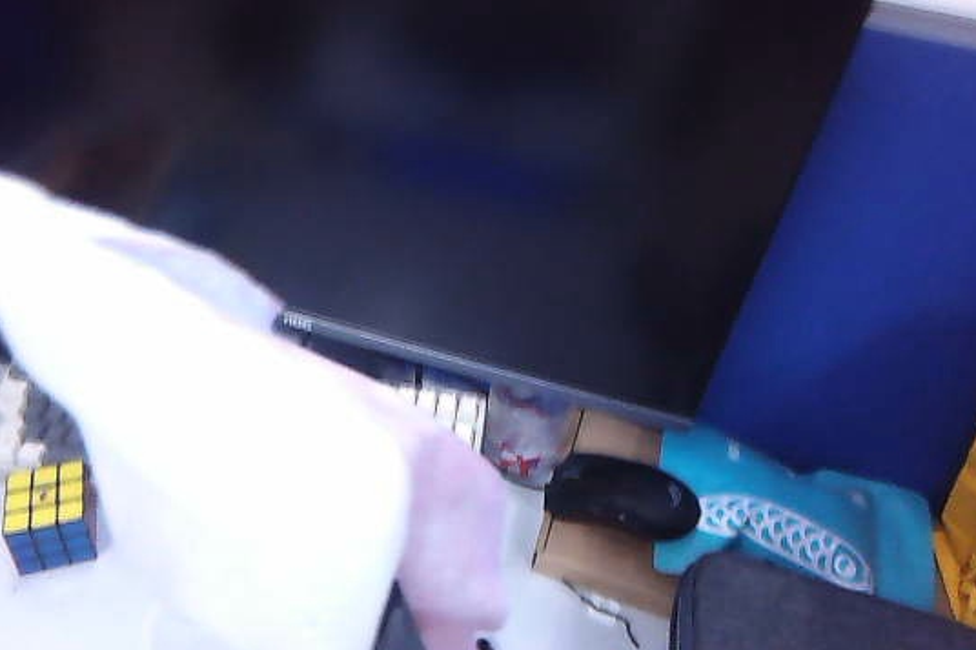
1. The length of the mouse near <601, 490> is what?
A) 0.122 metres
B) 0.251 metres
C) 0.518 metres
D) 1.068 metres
A)
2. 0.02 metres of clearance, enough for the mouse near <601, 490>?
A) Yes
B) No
B)
